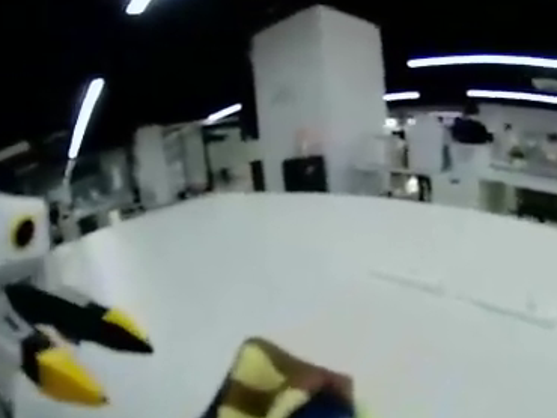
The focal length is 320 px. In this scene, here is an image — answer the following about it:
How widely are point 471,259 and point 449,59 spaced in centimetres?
498.4

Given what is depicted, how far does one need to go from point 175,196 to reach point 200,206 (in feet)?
15.736

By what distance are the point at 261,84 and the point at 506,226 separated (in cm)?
312.6

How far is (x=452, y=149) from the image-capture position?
7.170 feet

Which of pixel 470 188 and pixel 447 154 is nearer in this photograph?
pixel 470 188

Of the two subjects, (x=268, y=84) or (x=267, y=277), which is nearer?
(x=267, y=277)

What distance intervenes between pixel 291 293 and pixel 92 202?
5851 millimetres

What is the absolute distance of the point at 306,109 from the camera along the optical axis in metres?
2.958

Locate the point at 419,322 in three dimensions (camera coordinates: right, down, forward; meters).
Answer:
(0.167, 0.131, 0.330)

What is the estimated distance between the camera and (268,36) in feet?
10.351

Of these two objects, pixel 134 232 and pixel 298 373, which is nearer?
pixel 298 373

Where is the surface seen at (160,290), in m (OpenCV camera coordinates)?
(-0.224, 0.140, 0.548)

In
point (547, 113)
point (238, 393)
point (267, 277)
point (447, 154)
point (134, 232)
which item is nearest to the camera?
point (238, 393)

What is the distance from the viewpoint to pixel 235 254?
0.692m

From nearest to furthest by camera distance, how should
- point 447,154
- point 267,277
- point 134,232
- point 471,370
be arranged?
1. point 471,370
2. point 267,277
3. point 134,232
4. point 447,154

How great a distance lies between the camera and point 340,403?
0.160 m

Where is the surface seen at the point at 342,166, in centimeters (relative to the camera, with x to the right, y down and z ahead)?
(58.9, -42.2, 295.9)

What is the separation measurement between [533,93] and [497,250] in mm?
6157

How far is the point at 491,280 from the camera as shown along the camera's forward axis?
409 millimetres

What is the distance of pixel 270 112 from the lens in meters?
3.318

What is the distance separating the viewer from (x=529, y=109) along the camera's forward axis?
4.535 metres

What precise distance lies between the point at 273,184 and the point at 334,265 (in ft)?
9.587

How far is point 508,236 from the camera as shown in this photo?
615mm
